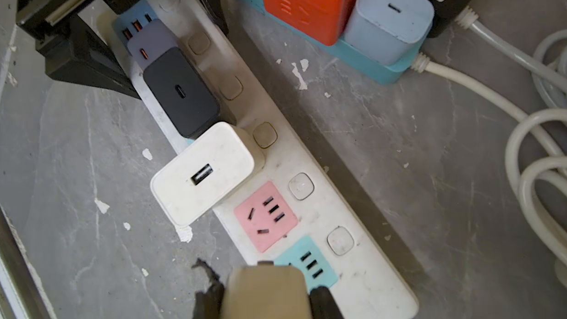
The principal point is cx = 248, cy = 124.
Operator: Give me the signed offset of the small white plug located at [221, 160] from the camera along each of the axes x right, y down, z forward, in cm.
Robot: (-2.1, 1.7, 16.4)
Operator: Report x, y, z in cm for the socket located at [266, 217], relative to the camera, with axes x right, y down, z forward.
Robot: (0.5, 5.8, 21.1)
